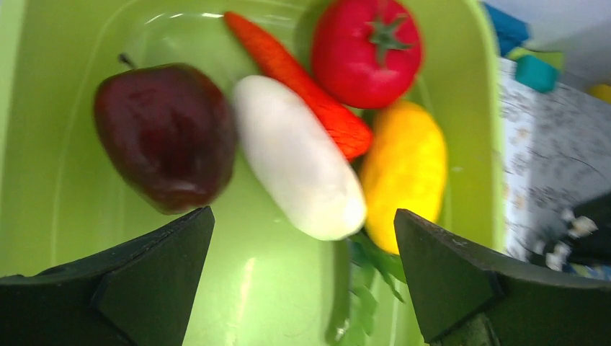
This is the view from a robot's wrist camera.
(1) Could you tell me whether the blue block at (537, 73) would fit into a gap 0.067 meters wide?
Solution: yes
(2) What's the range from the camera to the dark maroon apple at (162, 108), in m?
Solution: 0.153 meters
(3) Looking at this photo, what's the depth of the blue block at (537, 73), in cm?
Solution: 32.7 centimeters
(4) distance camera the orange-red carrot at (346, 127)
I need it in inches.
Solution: 8.7 inches
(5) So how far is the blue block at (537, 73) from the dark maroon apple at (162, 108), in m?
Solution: 0.370 meters
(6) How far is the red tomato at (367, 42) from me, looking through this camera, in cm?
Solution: 19.6 centimeters
